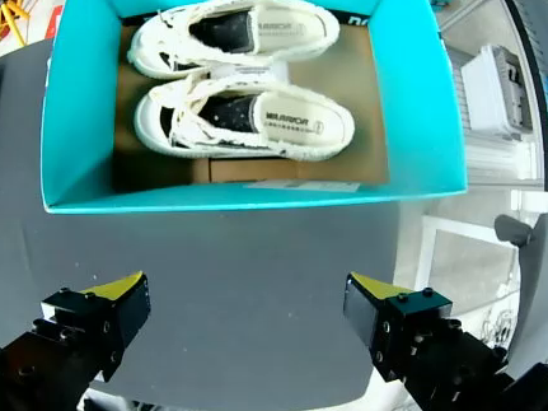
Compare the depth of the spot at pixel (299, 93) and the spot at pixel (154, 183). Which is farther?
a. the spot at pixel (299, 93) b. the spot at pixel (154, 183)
b
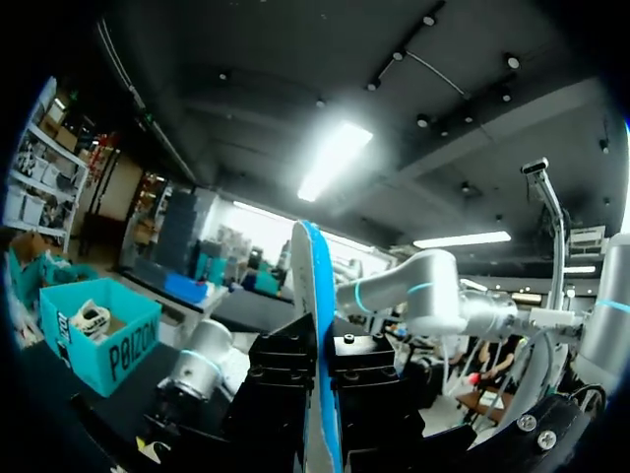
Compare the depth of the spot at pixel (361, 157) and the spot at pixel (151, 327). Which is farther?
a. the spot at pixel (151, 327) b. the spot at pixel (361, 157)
b
